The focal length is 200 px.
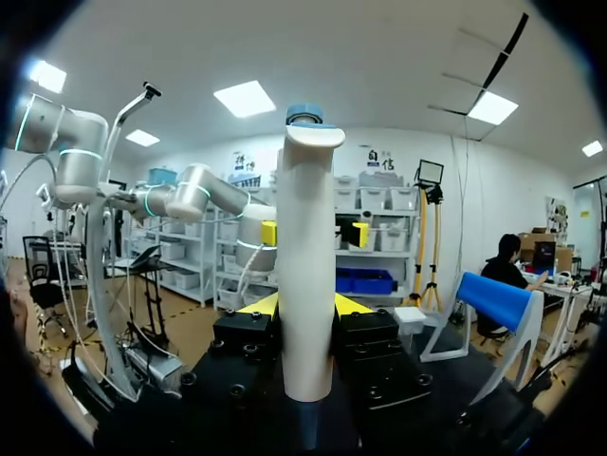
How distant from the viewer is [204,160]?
3154 mm

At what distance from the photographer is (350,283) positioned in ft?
6.171

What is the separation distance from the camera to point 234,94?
6.042 feet

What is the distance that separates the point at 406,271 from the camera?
87.51 inches

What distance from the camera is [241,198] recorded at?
717 mm

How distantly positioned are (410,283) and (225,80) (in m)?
3.145

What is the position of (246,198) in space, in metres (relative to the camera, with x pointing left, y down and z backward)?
(0.234, -0.090, -0.735)

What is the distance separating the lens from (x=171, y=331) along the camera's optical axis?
1482 millimetres

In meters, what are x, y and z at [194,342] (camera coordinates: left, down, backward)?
(1.070, 1.145, -1.425)

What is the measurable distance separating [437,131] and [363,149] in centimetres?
120.9

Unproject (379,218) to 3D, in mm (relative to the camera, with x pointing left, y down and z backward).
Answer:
(-836, -33, -2215)

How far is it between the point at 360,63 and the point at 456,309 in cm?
311.5

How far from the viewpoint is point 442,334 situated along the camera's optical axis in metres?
0.506

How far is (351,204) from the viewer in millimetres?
2076

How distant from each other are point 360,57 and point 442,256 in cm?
246.3

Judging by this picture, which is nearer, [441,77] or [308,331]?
[308,331]

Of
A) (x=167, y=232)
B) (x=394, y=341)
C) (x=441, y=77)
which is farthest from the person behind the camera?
(x=167, y=232)

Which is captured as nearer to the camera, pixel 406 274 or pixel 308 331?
pixel 308 331

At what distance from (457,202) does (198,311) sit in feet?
12.239

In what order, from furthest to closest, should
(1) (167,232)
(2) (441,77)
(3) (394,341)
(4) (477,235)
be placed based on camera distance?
(1) (167,232) > (4) (477,235) > (2) (441,77) > (3) (394,341)

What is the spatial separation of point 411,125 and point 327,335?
9.755 ft

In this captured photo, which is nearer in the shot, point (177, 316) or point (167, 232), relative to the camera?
point (177, 316)

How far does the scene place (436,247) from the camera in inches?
72.34
